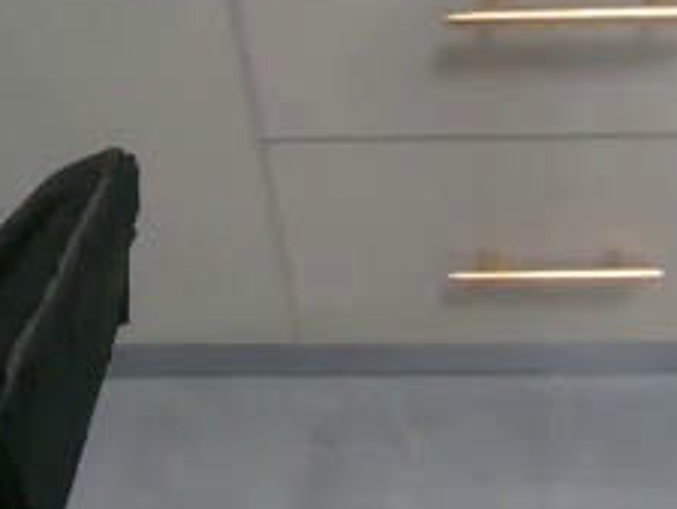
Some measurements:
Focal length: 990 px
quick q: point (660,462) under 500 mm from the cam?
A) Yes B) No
B) No
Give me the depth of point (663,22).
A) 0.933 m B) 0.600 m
B) 0.600 m
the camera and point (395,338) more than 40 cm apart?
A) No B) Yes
B) Yes
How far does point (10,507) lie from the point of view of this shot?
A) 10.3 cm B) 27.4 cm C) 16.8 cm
A) 10.3 cm
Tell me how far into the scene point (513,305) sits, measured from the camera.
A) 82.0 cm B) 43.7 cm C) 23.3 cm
A) 82.0 cm
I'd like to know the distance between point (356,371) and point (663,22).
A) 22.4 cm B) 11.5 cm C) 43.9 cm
C) 43.9 cm
